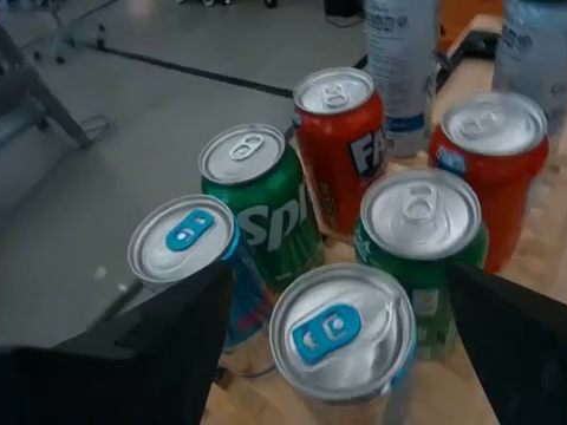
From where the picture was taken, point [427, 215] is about 169 mm away.
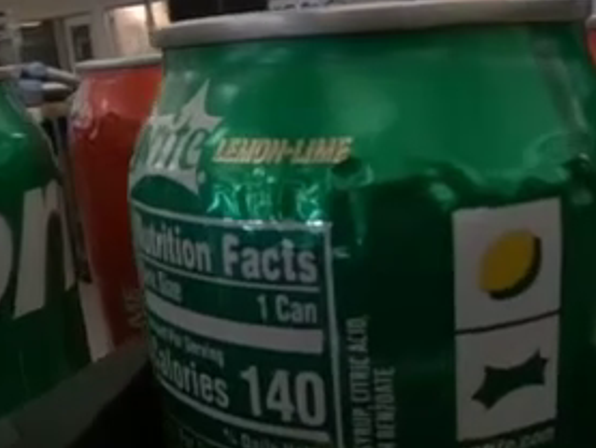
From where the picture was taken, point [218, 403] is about 77 mm away.
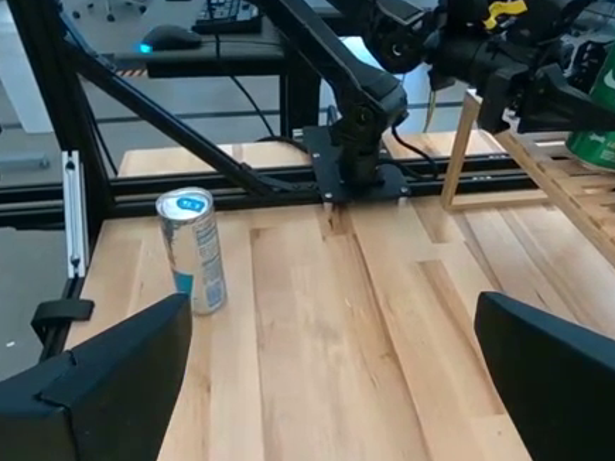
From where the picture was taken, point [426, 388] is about 432 mm away.
